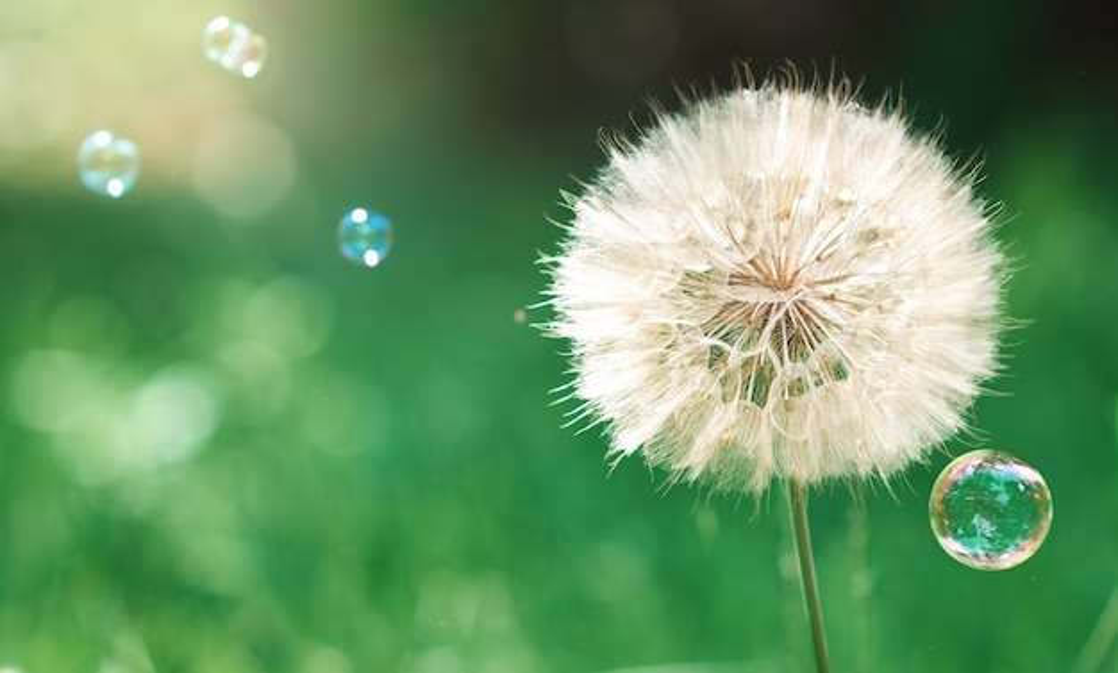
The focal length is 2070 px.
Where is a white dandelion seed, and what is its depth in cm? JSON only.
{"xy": [777, 291], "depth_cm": 30.7}
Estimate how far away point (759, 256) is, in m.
0.307
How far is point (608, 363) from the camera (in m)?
0.314
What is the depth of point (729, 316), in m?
0.306
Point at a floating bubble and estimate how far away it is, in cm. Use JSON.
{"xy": [990, 509], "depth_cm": 32.8}
